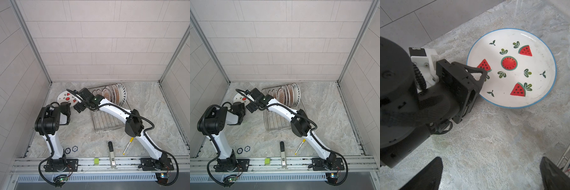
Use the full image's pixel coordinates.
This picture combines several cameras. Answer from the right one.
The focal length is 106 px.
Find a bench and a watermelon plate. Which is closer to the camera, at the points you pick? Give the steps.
Bench: pixel (490, 139), depth ≈ 22.0 cm
Watermelon plate: pixel (511, 68), depth ≈ 26.2 cm
Compare the depths: 22.0 < 26.2
Closer: bench
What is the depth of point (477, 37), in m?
0.308
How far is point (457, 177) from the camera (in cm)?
20.2
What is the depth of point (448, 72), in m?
0.145
